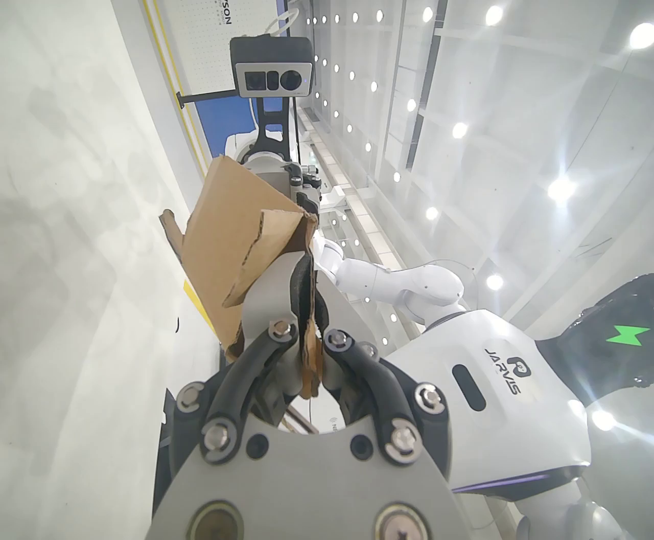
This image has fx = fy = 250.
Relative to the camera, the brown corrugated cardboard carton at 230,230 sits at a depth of 129 mm.
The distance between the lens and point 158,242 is 397 mm.
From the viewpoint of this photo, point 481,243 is 4081 mm away.
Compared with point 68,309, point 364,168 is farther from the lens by 6382 mm.
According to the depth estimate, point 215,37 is 2032 mm from the camera.
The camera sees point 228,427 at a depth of 59 mm.
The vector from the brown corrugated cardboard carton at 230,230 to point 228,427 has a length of 95 mm.
